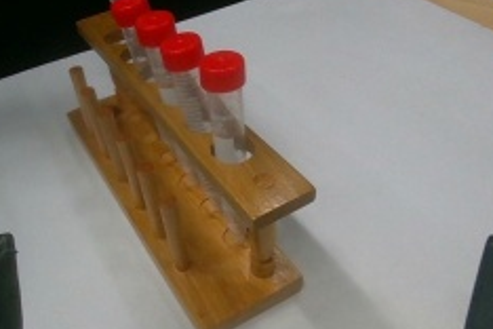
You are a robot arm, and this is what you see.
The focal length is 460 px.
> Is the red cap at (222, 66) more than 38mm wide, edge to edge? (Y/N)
N.
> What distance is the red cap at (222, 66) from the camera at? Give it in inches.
7.8in.
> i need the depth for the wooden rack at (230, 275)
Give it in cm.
26.8cm.
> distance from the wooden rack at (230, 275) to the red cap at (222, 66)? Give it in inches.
4.7in.
